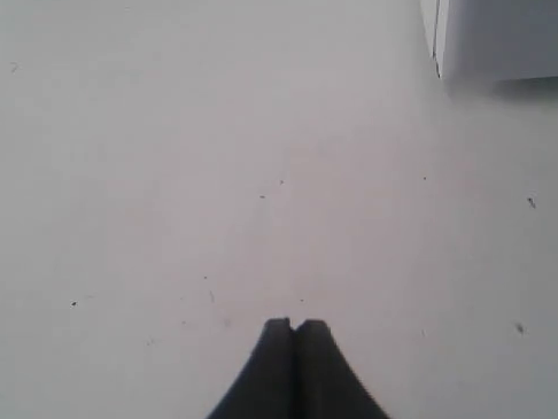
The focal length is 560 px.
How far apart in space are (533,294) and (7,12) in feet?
1.617

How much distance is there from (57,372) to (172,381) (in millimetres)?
54

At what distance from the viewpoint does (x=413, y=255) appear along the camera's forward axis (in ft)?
0.916

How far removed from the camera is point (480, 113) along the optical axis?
13.65 inches

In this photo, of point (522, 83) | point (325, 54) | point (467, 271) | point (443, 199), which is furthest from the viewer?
point (325, 54)

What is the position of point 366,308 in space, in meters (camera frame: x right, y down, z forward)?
(0.041, 0.046, 0.261)

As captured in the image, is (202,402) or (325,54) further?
(325,54)

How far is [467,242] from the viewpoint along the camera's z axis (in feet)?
0.920

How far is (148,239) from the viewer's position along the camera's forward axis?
30.7 centimetres

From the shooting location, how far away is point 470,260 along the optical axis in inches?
10.76

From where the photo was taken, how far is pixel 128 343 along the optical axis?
0.864ft

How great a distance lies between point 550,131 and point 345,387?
0.292 m

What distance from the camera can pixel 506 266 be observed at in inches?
10.56

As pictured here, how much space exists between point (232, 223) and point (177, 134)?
0.091 metres

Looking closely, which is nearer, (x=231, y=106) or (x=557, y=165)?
(x=557, y=165)

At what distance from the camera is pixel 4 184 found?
35.3 cm

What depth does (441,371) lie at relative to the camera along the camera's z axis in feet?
0.776

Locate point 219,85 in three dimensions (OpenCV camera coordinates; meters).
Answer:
(-0.042, -0.088, 0.400)

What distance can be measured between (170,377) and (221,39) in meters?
0.282

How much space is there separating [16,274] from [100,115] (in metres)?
0.136

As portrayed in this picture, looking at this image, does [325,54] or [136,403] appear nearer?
[136,403]

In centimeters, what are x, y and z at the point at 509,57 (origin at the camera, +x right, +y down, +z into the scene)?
(13.2, -8.7, 32.5)

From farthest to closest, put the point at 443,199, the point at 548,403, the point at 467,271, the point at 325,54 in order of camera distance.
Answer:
1. the point at 325,54
2. the point at 443,199
3. the point at 467,271
4. the point at 548,403
